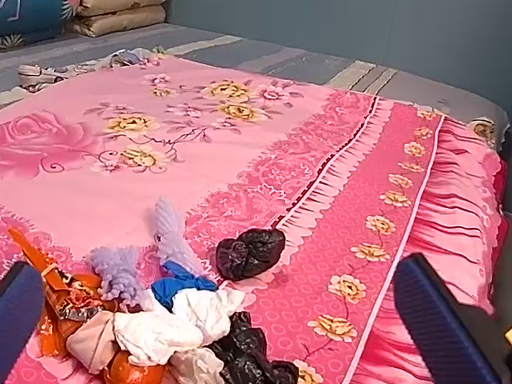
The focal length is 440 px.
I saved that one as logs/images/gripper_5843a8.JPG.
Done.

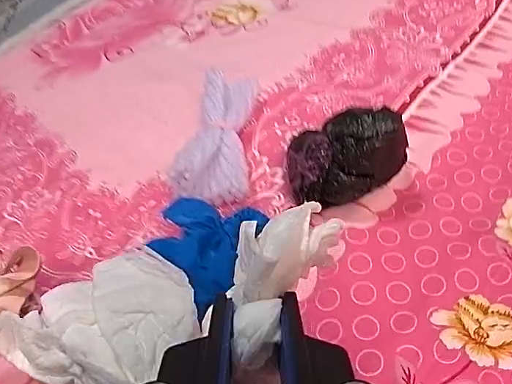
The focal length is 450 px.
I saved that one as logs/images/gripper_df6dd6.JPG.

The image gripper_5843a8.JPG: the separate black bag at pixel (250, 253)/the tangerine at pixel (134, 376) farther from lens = The separate black bag
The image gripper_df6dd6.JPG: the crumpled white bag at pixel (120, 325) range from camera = 12 centimetres
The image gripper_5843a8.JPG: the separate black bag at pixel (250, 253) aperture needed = 6 centimetres
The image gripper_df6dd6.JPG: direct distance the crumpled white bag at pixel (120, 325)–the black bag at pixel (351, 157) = 18 centimetres
